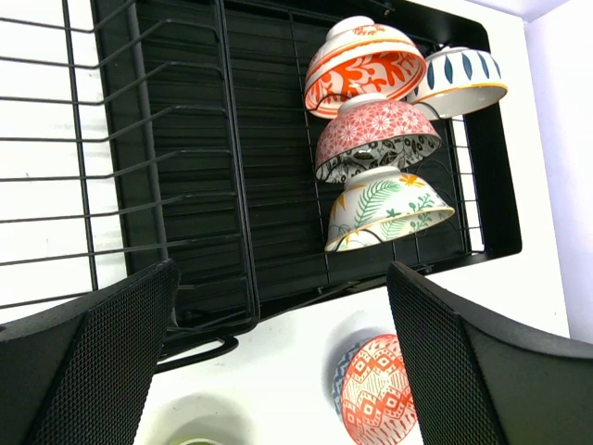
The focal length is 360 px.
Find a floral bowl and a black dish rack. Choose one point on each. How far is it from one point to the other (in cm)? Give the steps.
Floral bowl: at (382, 67), depth ≈ 37.0 cm
Black dish rack: at (213, 138), depth ≈ 33.9 cm
Offset in the image plane ≈ 18.4 cm
Depth offset = 37.0 - 33.9 = 3.1 cm
Total distance = √(offset in the image plane² + depth offset²) = √(18.4² + 3.1²) = 18.7 cm
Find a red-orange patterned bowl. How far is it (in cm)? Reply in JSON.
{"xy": [377, 405], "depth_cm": 37.3}
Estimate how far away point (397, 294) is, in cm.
13.6
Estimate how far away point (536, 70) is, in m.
0.716
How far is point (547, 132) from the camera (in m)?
0.712
